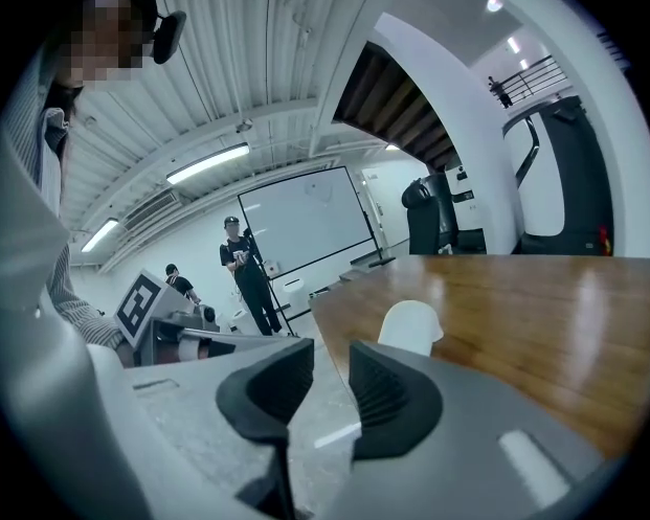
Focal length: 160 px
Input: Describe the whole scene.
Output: A wide, fisheye view shows a bright indoor room with white walls, a ribbed ceiling and long lights. Two dark gripper jaws are in the foreground, with a shiny brown wooden surface to the right. People in dark clothes are further back, one of them standing near a large board, and another person is close to the camera on the left.
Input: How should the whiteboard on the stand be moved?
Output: Slowly, holding its frame or stand
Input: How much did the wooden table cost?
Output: I can't tell the table's price from a photo.
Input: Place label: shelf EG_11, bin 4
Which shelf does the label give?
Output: Shelf EG_11
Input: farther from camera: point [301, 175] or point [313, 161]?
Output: The more distant is point [313, 161].
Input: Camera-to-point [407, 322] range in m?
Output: 0.21 m or so.
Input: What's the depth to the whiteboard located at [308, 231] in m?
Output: Roughly 1.57 m.
